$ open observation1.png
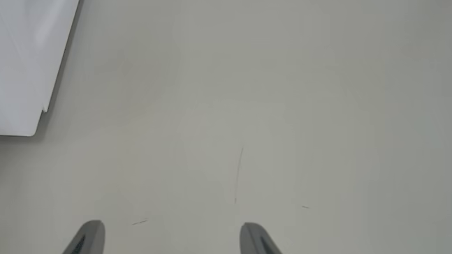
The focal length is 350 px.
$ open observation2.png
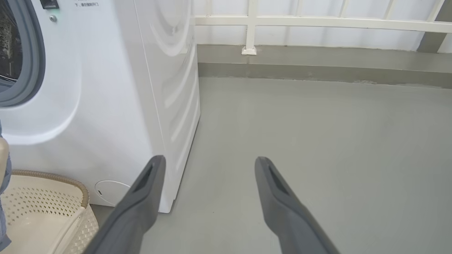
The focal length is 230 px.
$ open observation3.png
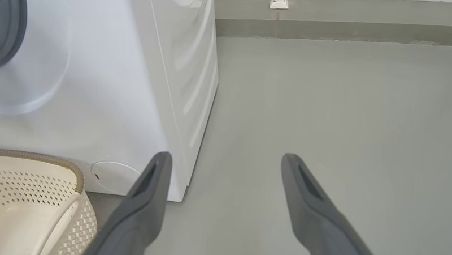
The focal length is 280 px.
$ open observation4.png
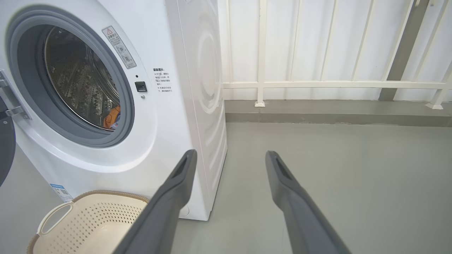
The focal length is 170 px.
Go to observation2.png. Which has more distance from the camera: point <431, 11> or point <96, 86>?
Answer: point <431, 11>
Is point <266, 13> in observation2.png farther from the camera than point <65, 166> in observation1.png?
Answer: Yes.
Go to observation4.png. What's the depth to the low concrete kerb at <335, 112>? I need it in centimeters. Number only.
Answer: 106.0
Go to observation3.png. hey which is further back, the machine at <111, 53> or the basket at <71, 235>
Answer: basket
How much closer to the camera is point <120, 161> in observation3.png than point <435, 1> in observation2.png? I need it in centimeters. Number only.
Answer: 51.1
